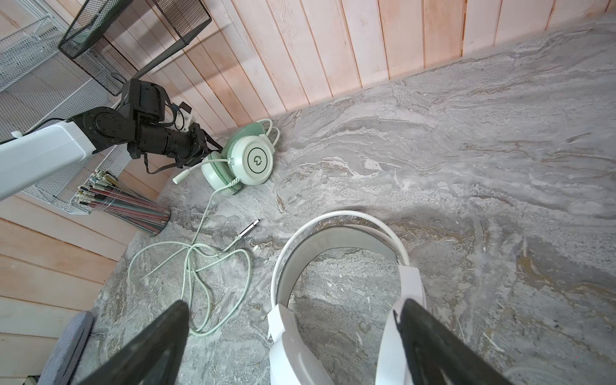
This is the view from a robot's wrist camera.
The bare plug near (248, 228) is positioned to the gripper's left.
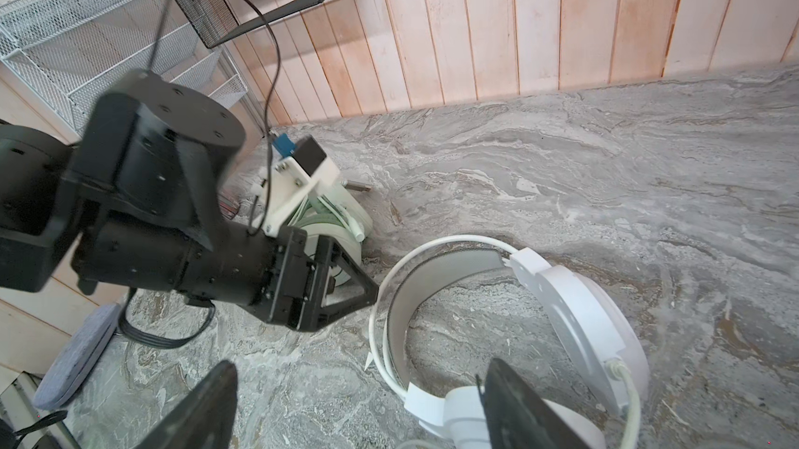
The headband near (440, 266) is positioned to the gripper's right.
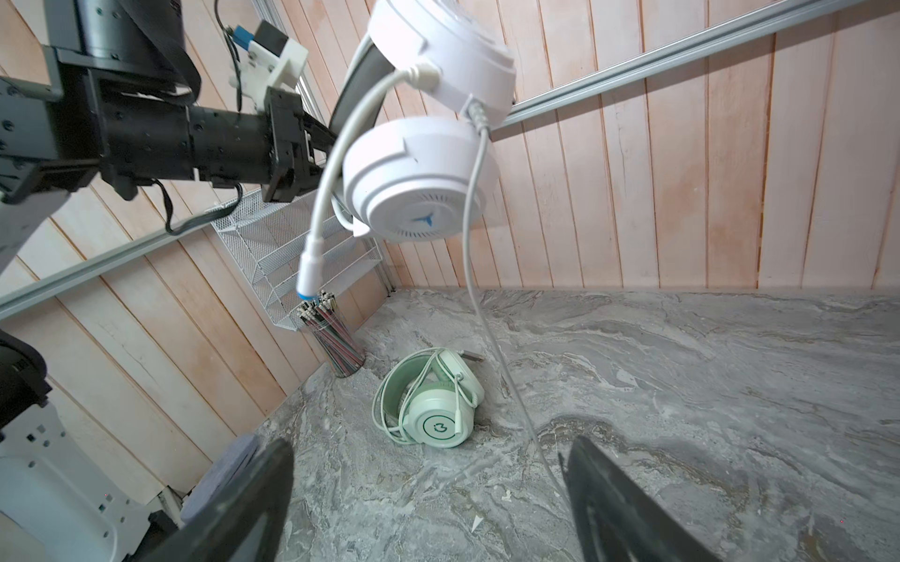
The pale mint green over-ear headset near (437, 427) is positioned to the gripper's right.
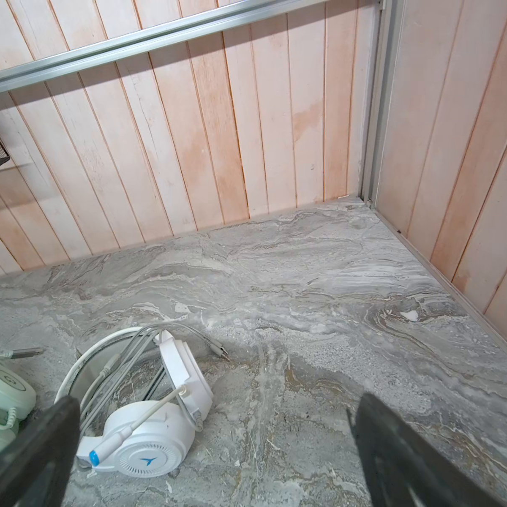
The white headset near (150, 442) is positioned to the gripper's left.
